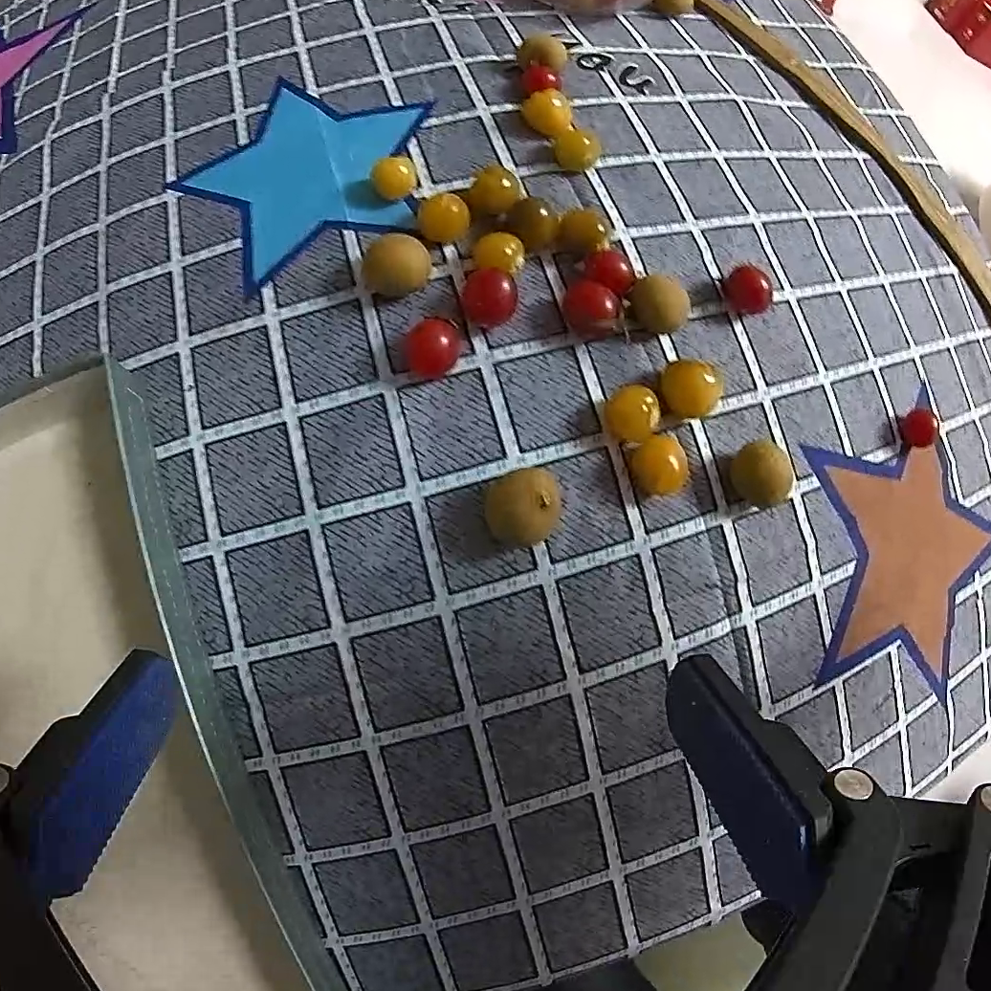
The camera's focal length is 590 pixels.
(1) In this image, is the tan round fruit at (520, 508) narrower than 0.011m?
(A) Yes
(B) No
Solution: B
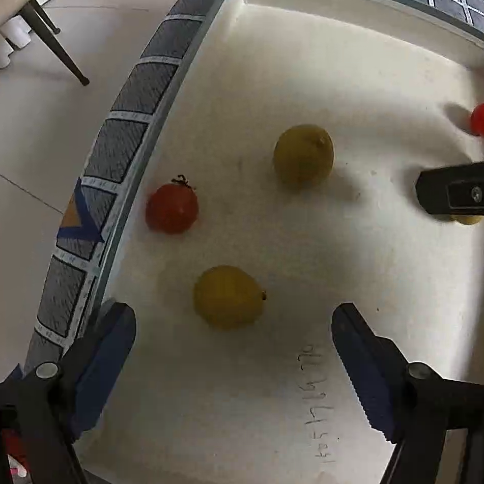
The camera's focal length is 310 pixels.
(2) In this image, is the yellow-green fruit at (228, 299) narrower than 0.01m?
(A) Yes
(B) No
Solution: B
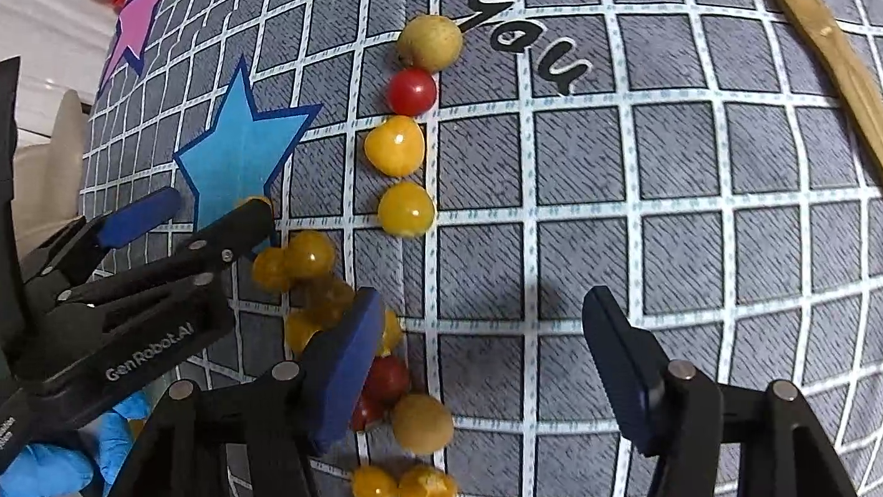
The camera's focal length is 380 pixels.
(3) In this image, is the red tomato at (413, 87) narrower than 0.033m?
(A) Yes
(B) No
Solution: A
